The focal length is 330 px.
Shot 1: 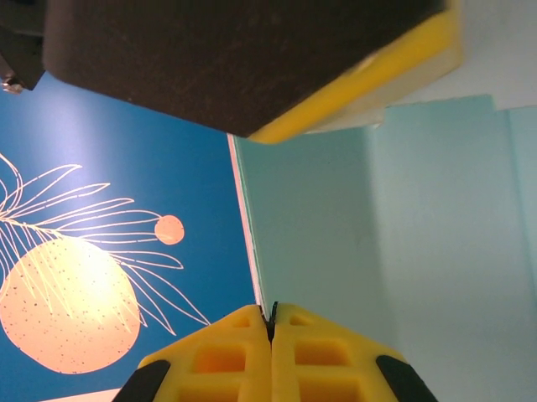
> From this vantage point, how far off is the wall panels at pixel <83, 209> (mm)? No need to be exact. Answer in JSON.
{"result_mm": 398}
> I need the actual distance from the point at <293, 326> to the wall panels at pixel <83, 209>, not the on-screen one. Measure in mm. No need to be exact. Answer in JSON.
{"result_mm": 396}
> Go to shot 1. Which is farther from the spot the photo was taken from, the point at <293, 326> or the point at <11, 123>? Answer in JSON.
{"result": "point at <11, 123>"}
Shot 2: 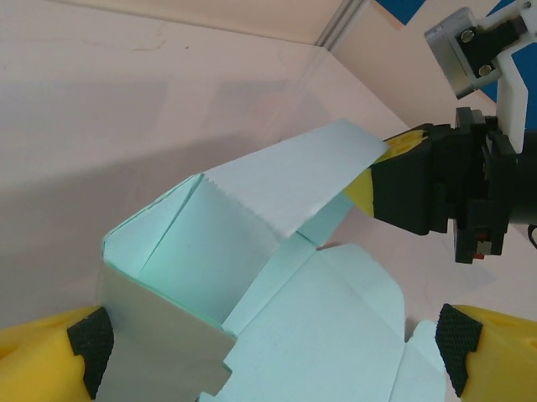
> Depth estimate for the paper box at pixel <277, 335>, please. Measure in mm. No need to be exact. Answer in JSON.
{"result_mm": 208}
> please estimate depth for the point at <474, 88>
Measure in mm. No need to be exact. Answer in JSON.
{"result_mm": 172}
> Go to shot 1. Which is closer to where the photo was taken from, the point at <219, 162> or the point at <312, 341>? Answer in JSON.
{"result": "point at <312, 341>"}
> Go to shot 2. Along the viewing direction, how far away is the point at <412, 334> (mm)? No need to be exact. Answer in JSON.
{"result_mm": 275}
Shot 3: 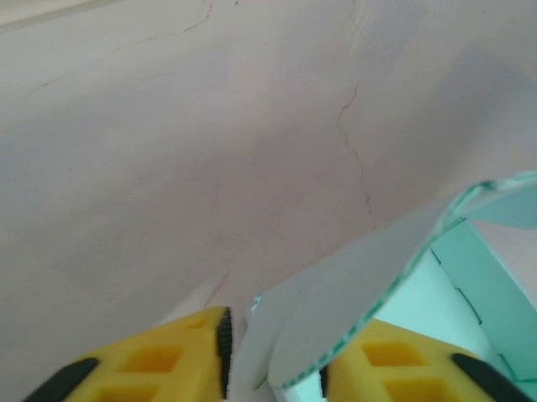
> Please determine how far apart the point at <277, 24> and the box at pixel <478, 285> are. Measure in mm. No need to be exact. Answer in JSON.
{"result_mm": 307}
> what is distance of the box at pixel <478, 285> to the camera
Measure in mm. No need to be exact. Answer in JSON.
{"result_mm": 214}
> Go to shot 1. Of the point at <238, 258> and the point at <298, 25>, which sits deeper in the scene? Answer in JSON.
{"result": "point at <238, 258>"}
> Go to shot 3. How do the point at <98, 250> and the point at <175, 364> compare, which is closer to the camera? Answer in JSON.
{"result": "point at <175, 364>"}
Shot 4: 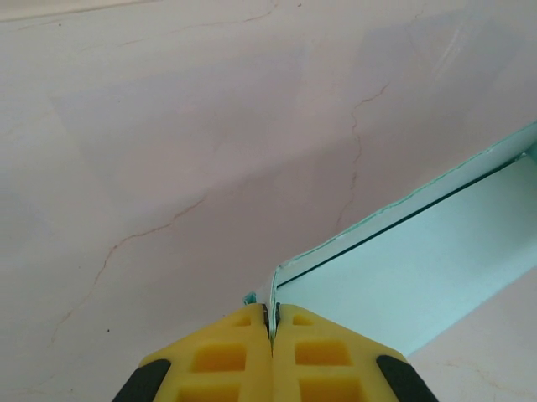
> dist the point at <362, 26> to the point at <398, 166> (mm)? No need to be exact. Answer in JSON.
{"result_mm": 211}
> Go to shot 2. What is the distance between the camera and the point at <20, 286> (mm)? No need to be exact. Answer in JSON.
{"result_mm": 154}
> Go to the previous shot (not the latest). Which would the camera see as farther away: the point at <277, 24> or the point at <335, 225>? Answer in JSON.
{"result": "point at <277, 24>"}
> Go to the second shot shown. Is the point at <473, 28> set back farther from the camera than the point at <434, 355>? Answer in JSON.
{"result": false}
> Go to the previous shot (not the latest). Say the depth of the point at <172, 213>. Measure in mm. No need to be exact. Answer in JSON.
{"result_mm": 222}
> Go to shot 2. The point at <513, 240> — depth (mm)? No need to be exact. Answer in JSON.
{"result_mm": 557}
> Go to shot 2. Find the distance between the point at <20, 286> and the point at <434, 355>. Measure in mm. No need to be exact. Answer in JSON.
{"result_mm": 287}
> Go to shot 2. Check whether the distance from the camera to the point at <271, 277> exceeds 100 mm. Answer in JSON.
{"result": true}
